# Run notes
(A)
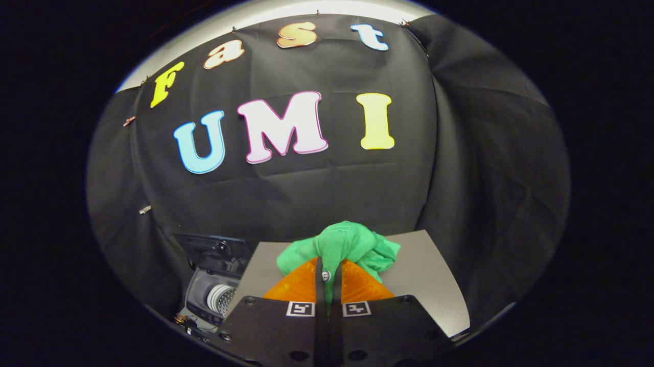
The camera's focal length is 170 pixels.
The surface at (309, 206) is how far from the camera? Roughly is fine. roughly 31 in
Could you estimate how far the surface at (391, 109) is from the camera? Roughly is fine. roughly 26 in
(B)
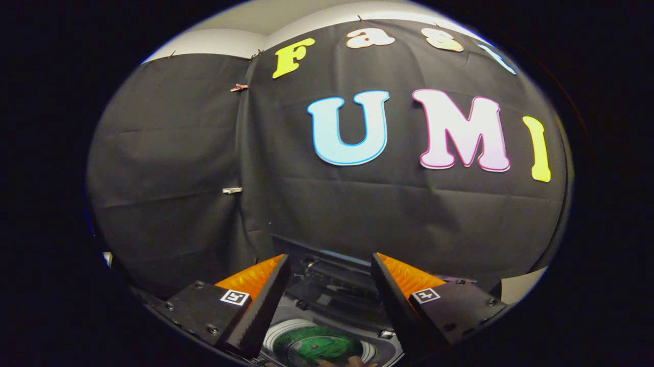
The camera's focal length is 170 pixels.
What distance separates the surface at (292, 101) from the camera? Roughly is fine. roughly 26 in
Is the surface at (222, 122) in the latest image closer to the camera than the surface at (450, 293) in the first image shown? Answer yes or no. no
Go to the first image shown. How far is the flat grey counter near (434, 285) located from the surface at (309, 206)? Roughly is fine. roughly 26 in
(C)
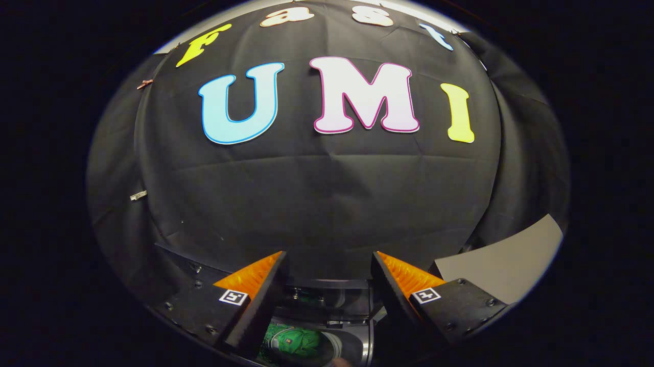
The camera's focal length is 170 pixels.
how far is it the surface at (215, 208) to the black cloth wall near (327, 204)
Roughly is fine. roughly 17 in
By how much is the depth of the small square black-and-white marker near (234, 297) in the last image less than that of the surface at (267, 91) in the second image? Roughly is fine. 26 in
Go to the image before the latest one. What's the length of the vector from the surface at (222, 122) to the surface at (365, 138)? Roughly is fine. roughly 32 in
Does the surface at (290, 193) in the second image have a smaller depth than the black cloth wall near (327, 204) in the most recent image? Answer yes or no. no
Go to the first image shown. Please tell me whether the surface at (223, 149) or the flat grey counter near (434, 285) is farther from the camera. the surface at (223, 149)
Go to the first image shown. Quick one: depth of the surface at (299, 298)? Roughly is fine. roughly 3 in
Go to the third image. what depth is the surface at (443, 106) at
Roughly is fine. roughly 18 in
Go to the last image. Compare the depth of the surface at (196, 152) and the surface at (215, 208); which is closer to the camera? the surface at (196, 152)
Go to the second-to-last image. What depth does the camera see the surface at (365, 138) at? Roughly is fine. roughly 22 in
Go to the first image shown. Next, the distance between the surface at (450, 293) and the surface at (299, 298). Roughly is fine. roughly 11 in
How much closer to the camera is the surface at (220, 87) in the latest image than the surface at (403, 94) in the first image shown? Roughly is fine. 10 in
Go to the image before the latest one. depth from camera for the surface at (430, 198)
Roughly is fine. roughly 19 in
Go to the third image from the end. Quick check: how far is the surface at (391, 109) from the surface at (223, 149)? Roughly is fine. roughly 31 in
